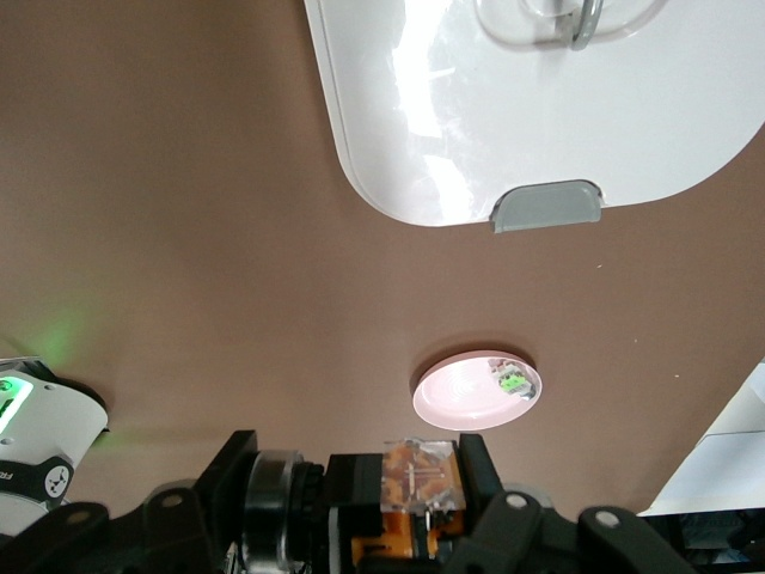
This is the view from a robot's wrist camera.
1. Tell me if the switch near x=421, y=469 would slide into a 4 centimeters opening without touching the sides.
yep
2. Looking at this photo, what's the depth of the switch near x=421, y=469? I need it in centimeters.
13.4
